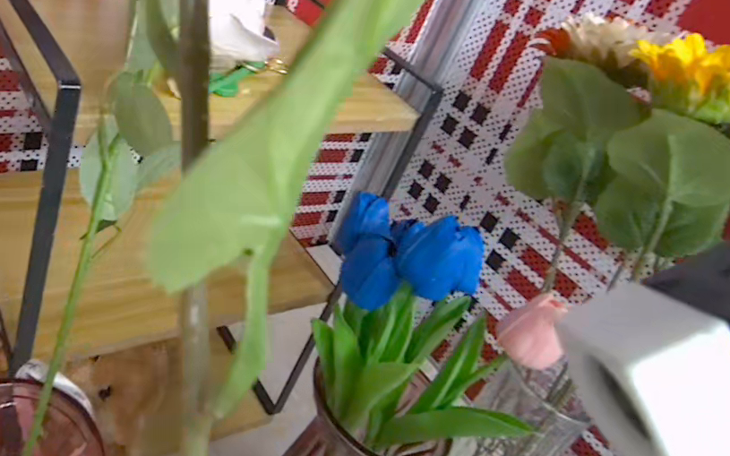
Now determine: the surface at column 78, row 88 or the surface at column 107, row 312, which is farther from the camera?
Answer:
That's the surface at column 107, row 312.
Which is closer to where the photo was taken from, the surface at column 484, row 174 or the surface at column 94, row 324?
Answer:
That would be the surface at column 94, row 324.
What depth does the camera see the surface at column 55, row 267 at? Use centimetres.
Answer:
Maybe 42.9 cm.
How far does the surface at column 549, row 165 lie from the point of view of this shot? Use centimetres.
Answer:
Looks like 54.7 cm.
